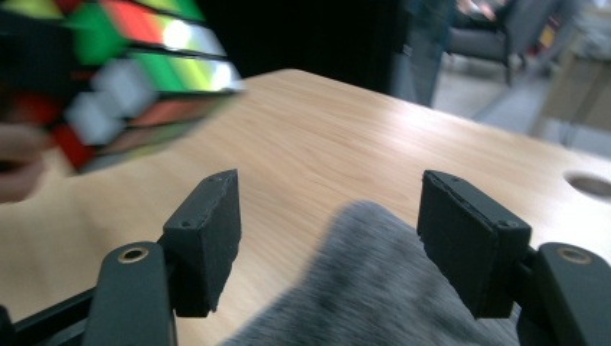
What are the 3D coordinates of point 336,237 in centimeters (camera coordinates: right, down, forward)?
(1.8, 3.4, 17.1)

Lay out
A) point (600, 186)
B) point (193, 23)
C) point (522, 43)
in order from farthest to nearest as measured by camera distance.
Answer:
point (522, 43) → point (600, 186) → point (193, 23)

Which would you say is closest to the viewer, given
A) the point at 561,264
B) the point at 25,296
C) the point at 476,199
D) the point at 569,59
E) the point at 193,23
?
the point at 561,264

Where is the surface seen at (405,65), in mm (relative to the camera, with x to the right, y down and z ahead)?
(529, -564, 1622)

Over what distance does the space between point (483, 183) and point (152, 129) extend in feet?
1.07

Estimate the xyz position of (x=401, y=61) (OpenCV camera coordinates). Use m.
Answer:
(0.452, -0.523, 1.447)

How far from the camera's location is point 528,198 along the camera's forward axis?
1.008 ft

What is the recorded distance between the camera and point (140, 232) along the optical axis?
26.0cm

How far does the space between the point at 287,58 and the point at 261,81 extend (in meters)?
0.93

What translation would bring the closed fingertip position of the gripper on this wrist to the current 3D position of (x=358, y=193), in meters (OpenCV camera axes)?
(0.044, 0.011, 0.196)

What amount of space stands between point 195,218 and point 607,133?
64.24 inches

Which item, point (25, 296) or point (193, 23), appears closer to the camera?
point (193, 23)

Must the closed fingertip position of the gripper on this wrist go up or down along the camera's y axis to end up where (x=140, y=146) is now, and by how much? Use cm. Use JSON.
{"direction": "up", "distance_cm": 2.0}

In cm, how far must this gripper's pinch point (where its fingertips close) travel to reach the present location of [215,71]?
7.3

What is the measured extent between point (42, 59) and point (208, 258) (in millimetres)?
82

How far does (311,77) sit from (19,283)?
1.790ft

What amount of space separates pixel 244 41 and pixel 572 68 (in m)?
1.30

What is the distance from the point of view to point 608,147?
49.69 inches

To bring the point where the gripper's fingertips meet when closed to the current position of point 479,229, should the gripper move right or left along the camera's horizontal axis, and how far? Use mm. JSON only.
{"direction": "right", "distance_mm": 33}

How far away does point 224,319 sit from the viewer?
0.646 ft

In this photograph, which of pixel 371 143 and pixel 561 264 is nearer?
pixel 561 264

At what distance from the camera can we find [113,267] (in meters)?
0.06

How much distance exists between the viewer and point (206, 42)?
0.14m

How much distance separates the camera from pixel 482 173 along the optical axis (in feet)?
1.13

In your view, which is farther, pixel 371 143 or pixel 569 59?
pixel 569 59

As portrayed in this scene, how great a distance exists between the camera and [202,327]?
19.2cm

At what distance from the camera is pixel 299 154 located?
372 millimetres
